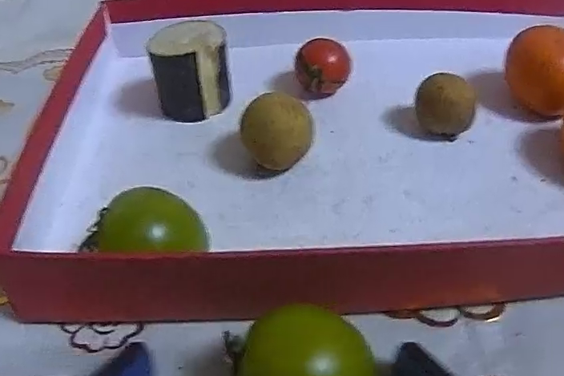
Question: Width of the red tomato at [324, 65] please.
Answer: About 2.5 centimeters.

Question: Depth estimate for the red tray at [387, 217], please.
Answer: About 21.4 centimeters.

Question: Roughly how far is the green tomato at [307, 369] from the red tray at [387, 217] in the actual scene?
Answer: About 9.0 centimeters.

